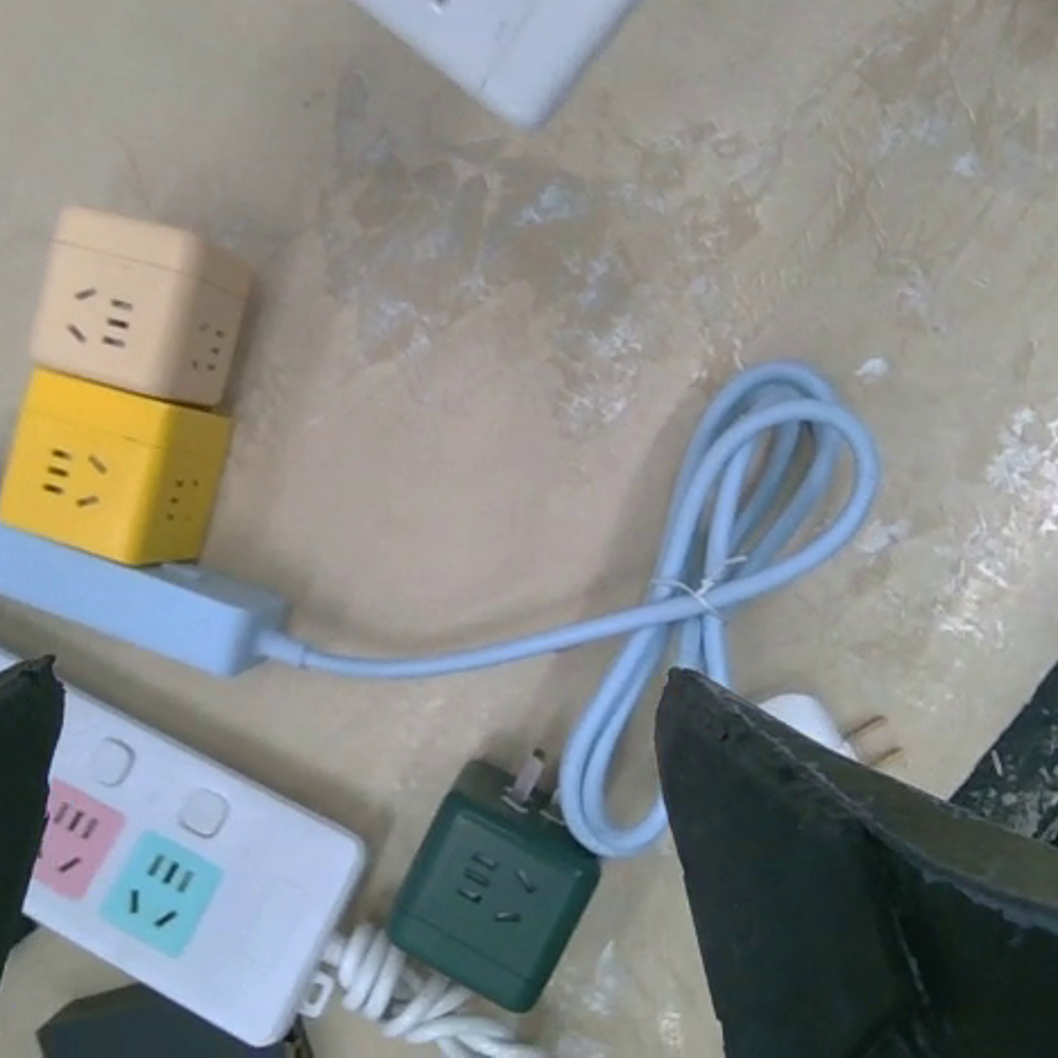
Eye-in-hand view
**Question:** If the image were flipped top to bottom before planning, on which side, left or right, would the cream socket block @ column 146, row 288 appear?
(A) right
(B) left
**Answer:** B

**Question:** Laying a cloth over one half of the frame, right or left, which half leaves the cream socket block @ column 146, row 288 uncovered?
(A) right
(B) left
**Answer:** A

